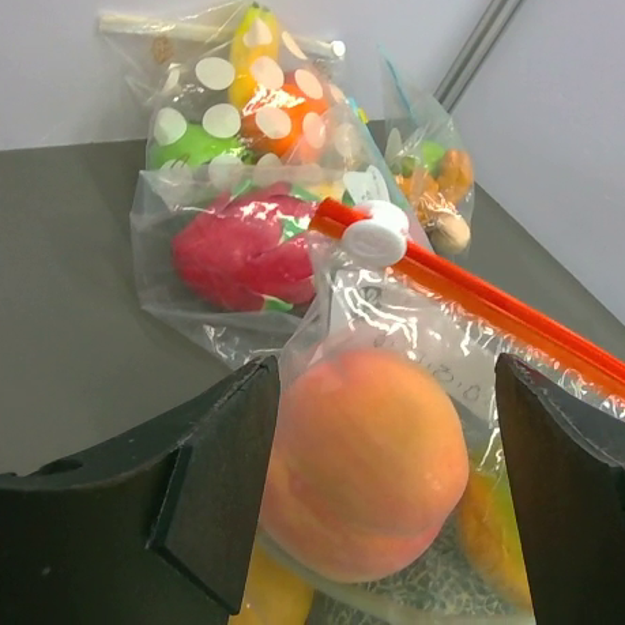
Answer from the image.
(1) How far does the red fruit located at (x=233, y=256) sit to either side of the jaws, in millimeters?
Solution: Left 103 mm
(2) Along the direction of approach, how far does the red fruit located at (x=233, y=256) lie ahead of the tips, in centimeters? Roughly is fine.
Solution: 17 cm
